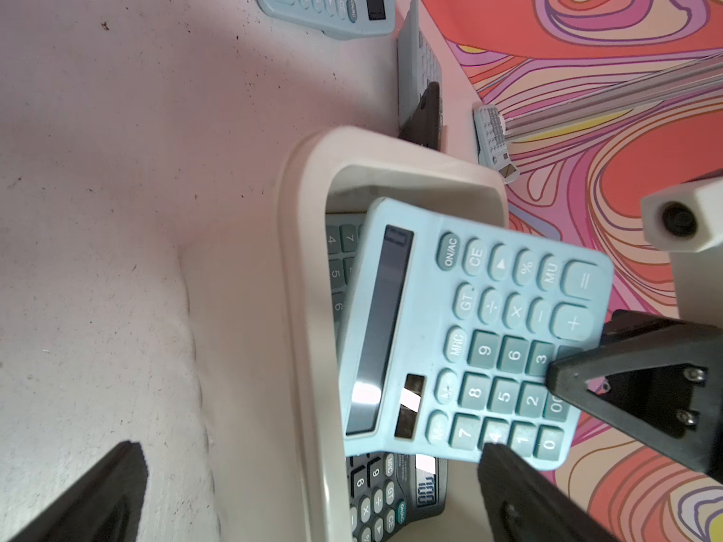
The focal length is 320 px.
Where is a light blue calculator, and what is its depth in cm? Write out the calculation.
Position in the image: (471, 301)
Edges: (437, 457), (494, 227)
Span in the image = √((494 − 437)² + (457 − 227)²) = 237 px
Real span ≈ 12.0 cm
Distance = focal length × real span ÷ span in the image = 320 × 12.0 ÷ 237 = 16.2 cm
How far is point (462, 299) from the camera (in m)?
0.165
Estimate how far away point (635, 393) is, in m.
0.189
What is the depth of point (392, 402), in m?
0.168
